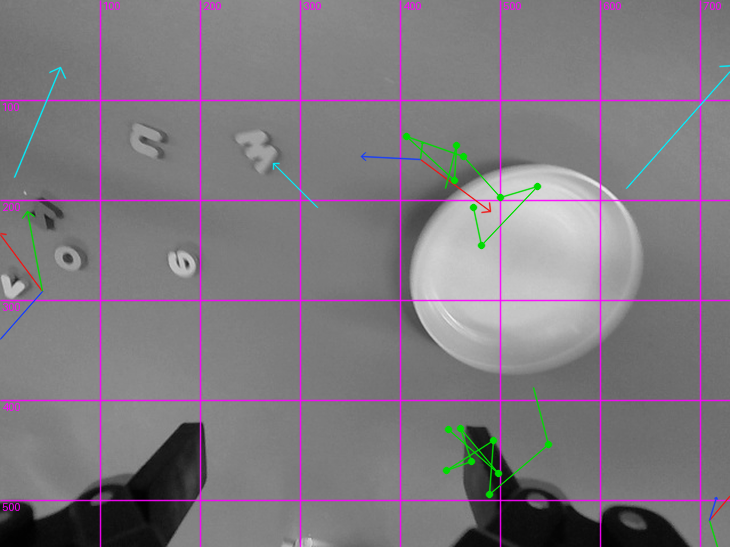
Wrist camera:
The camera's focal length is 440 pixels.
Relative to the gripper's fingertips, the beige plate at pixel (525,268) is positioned 16 centimetres right, 4 centimetres up and 25 centimetres forward.
